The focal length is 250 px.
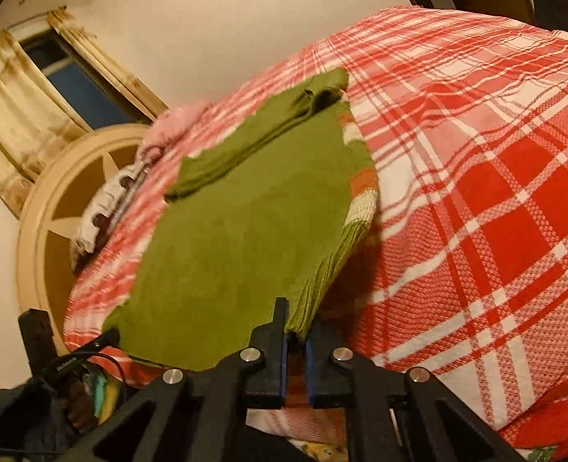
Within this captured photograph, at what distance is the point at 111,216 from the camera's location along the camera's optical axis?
929 millimetres

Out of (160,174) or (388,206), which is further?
(160,174)

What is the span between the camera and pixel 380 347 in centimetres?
11.2

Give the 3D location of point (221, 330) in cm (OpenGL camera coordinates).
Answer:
(-5.3, -8.3, -19.4)

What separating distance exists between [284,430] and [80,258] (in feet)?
4.225

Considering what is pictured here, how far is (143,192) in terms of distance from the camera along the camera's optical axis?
90.5 centimetres

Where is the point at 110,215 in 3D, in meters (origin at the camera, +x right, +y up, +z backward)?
(-0.773, 0.074, -0.923)

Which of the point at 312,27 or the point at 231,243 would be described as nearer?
the point at 231,243

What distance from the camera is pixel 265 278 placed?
198mm

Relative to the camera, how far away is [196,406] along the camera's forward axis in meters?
0.060

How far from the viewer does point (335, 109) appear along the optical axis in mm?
308

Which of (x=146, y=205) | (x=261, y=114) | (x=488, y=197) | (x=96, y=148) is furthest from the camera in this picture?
(x=96, y=148)

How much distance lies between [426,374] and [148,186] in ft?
3.533

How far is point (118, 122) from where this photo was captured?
1504 millimetres

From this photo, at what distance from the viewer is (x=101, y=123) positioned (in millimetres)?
1358

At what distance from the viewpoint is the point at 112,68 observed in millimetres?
1339

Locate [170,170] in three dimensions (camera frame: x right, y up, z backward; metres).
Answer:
(-0.391, 0.209, -0.786)

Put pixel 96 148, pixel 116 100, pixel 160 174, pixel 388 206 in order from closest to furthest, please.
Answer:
1. pixel 388 206
2. pixel 160 174
3. pixel 96 148
4. pixel 116 100

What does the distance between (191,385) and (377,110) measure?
0.306 metres

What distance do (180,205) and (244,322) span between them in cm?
33.0

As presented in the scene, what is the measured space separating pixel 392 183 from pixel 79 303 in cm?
102.2

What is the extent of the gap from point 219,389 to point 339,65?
23.86 inches
